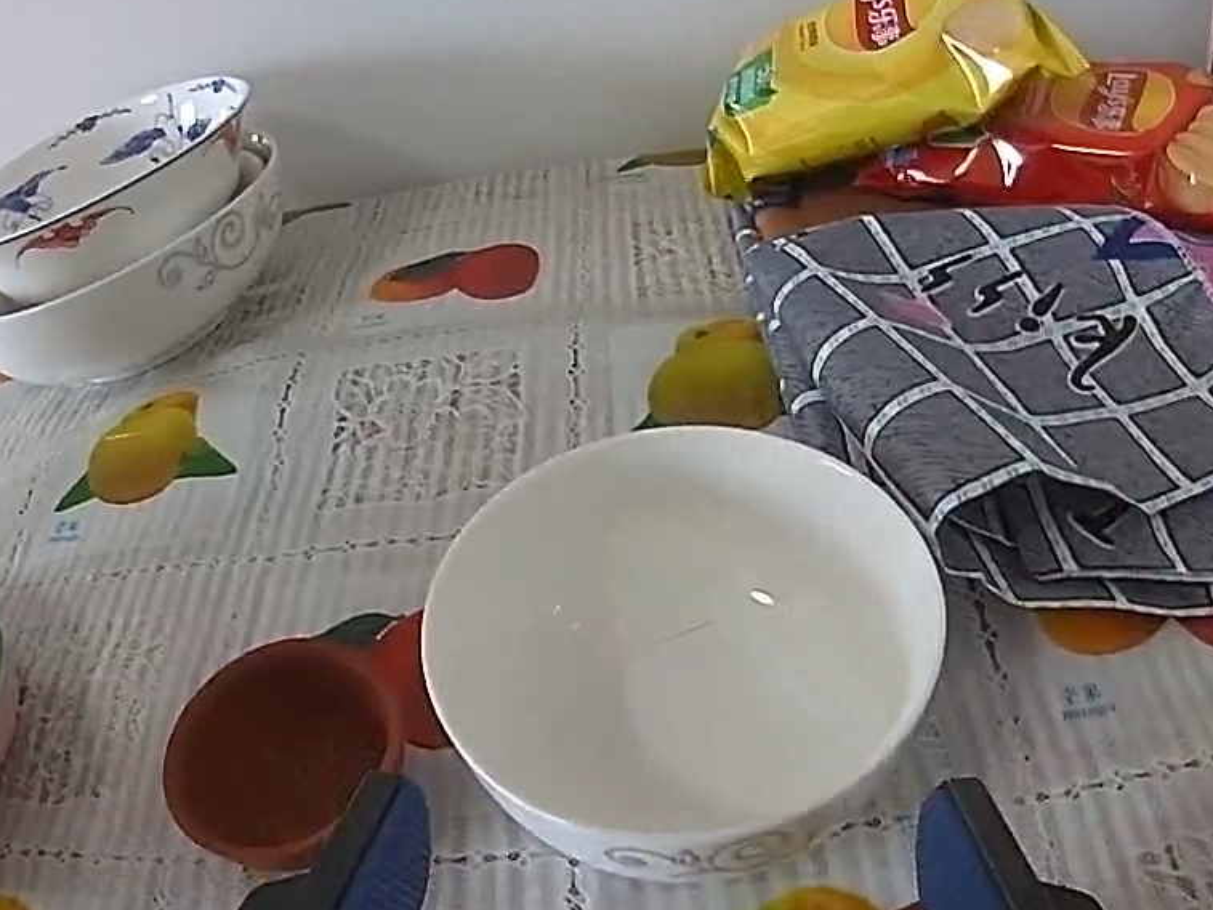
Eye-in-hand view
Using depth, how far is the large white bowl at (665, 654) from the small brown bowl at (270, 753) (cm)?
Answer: 11.7
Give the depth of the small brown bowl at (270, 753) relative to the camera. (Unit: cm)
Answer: 26.0
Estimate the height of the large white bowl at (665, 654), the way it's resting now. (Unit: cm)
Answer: 5.9
